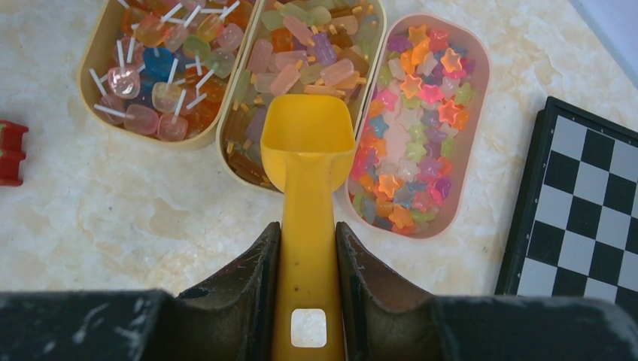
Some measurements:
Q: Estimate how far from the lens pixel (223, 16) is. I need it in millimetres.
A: Approx. 248 mm.
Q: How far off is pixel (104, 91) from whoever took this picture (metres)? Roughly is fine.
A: Approx. 0.24 m.
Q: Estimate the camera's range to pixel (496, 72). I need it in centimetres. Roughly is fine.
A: Approx. 33 cm.
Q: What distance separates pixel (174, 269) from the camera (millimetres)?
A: Approx. 268 mm.
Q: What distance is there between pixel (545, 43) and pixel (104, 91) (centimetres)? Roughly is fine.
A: Approx. 42 cm.
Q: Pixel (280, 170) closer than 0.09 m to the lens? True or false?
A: False.
